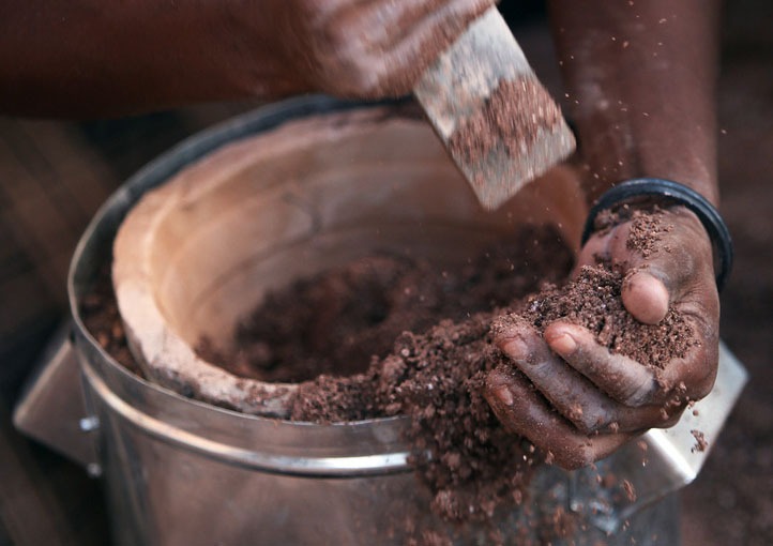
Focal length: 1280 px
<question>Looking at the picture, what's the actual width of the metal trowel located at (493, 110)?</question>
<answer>About 0.046m, judging by the image.</answer>
